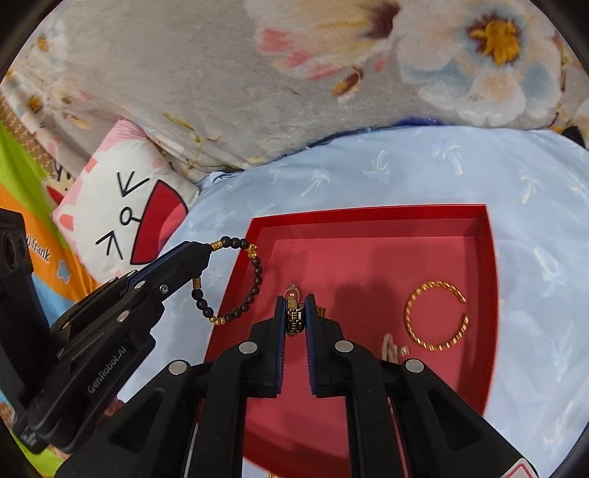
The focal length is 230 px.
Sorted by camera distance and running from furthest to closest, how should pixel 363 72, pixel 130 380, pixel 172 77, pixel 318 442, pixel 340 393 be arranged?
pixel 130 380
pixel 172 77
pixel 363 72
pixel 318 442
pixel 340 393

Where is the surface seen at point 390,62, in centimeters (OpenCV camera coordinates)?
(10.2, -20.2, 17.1)

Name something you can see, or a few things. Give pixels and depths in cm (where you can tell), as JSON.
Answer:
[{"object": "bead bracelet", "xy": [253, 279]}, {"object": "red box", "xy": [368, 215], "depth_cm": 19.7}]

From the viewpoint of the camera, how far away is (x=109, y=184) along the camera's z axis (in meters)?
0.352

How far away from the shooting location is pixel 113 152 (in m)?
0.358

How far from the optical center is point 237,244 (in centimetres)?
16.9

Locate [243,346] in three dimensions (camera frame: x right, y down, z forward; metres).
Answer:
(-0.020, 0.037, 0.078)

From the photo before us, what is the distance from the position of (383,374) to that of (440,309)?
0.430ft

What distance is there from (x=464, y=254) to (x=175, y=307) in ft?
1.342

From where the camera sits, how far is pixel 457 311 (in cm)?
15.2

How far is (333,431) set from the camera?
15.2 centimetres

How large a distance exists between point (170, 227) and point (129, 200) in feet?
0.370

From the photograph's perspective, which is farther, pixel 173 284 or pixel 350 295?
pixel 350 295

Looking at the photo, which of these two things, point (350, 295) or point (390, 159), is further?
point (390, 159)

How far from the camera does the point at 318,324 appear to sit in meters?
0.095

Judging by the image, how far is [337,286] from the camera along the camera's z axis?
8.73 inches

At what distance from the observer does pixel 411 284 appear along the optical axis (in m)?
0.185

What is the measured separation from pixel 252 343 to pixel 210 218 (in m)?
0.351
